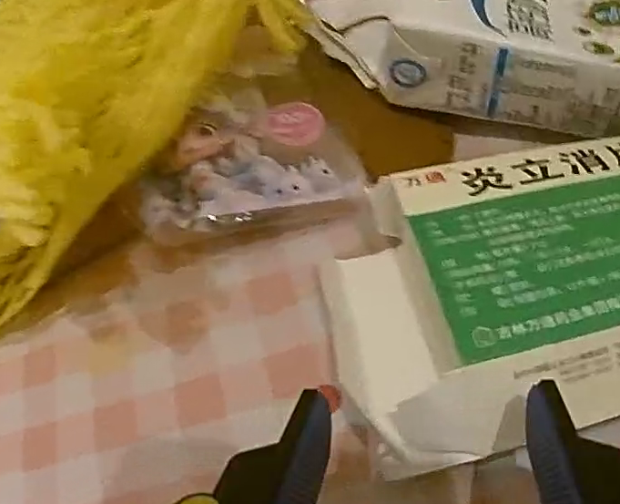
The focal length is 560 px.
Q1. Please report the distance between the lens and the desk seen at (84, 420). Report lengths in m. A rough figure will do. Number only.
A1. 0.16

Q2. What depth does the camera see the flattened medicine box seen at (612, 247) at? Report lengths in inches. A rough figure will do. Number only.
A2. 6

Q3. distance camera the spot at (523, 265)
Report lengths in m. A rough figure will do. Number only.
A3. 0.14

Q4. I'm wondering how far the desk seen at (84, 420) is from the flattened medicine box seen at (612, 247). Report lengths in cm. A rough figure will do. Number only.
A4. 17

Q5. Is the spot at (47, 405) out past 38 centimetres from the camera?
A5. no

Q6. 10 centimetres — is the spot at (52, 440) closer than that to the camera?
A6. no

